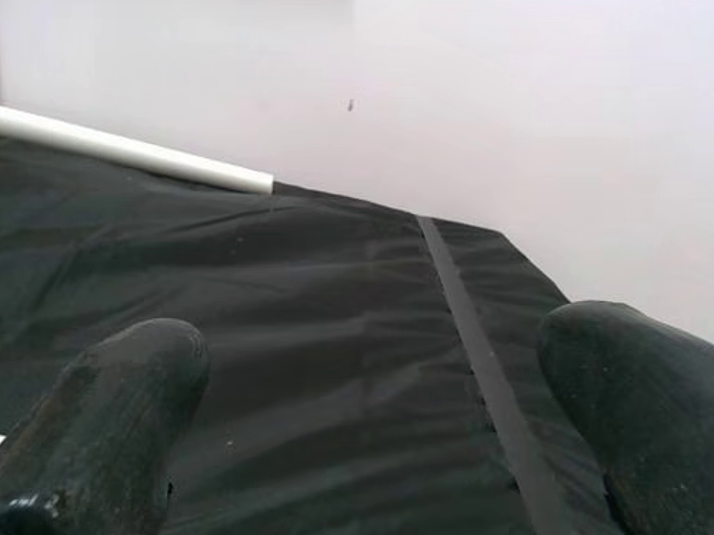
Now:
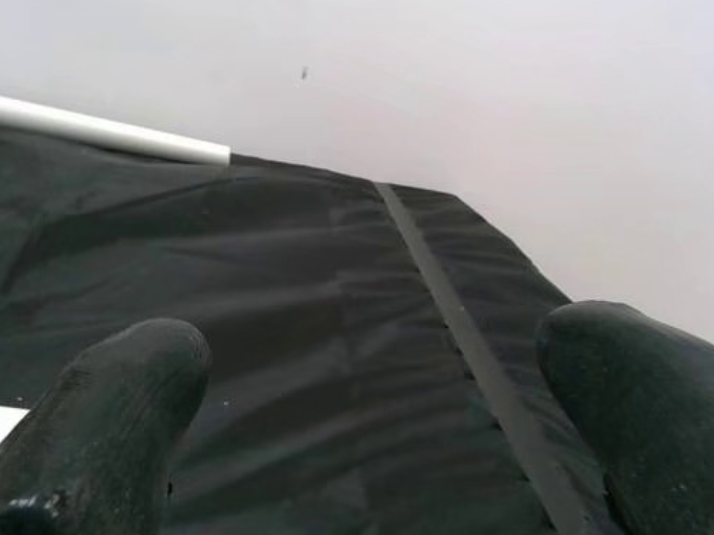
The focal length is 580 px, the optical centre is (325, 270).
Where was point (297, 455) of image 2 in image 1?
[294, 505]
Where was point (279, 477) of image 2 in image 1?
[271, 528]
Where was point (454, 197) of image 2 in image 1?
[499, 234]
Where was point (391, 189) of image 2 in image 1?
[434, 223]
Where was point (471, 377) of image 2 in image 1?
[492, 429]
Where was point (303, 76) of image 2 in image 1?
[349, 108]
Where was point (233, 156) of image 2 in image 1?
[276, 184]
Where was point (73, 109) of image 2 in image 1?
[125, 134]
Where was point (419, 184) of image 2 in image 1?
[461, 220]
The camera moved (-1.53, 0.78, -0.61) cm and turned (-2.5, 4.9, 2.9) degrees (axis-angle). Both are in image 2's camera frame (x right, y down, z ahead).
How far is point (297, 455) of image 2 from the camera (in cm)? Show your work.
Match in image 1: (294, 505)
Lens distortion: small
Corrected for the turn = (294, 505) rotated by (2.5, -4.9, -2.9) degrees = (256, 480)
Shift in x = 256 - 297 = -41 px
Pixels from centre = 256 - 325 = -69 px
Depth = (focal length · move right - pixels from centre · move ahead) / shift = (580 · (-1.53) - (-69) · (-0.61)) / (-41) = (-887.4 - 42.09) / (-41) = -929.49 / (-41) = 22.7 cm
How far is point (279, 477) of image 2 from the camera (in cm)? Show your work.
Match in image 1: (271, 528)
Lens distortion: small
Corrected for the turn = (271, 528) rotated by (2.5, -4.9, -2.9) degrees = (234, 504)
Shift in x = 234 - 279 = -45 px
Pixels from centre = 234 - 325 = -91 px
Depth = (focal length · move right - pixels from centre · move ahead) / shift = (580 · (-1.53) - (-91) · (-0.61)) / (-45) = (-887.4 - 55.51) / (-45) = -942.91 / (-45) = 21.0 cm
